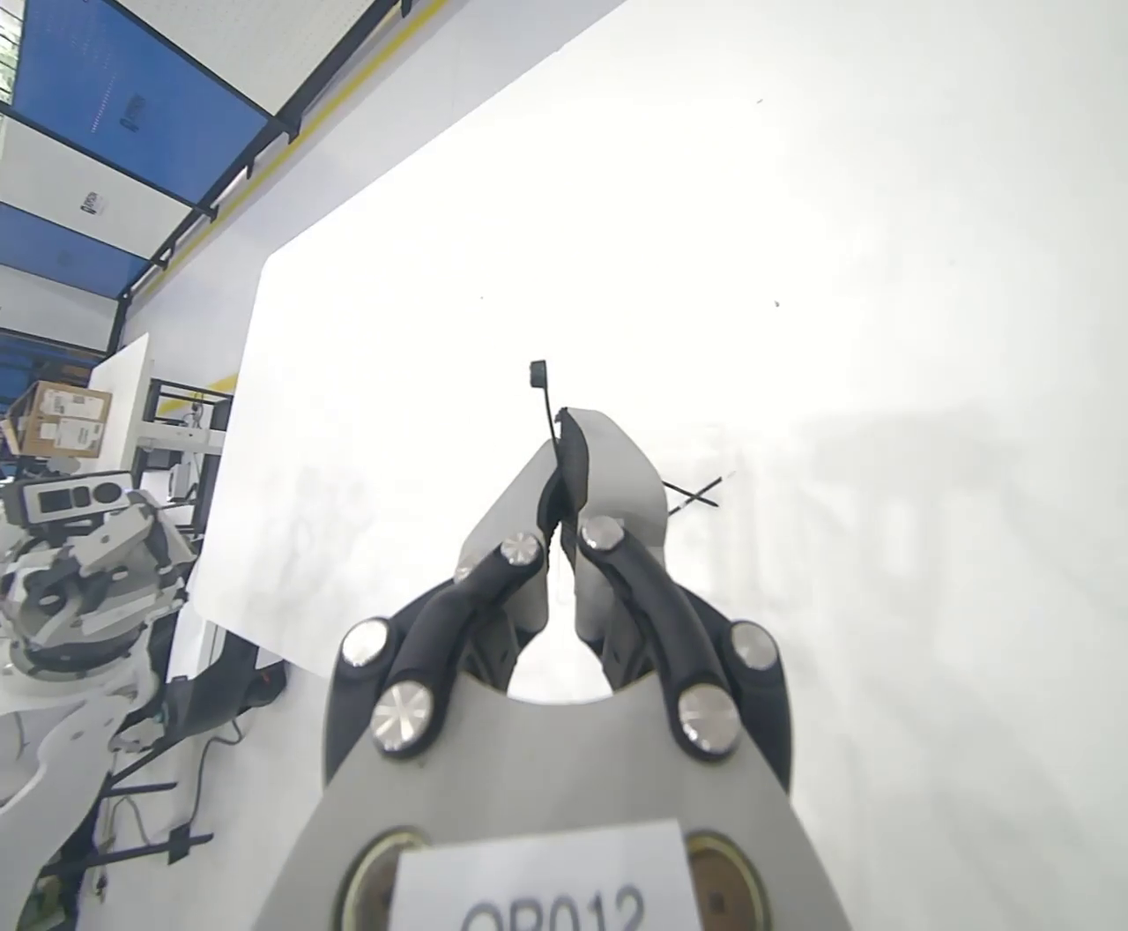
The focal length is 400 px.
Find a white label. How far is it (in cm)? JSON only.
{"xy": [624, 877], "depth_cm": 4.4}
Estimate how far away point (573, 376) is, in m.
0.297
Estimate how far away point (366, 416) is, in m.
0.426
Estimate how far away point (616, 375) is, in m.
0.276
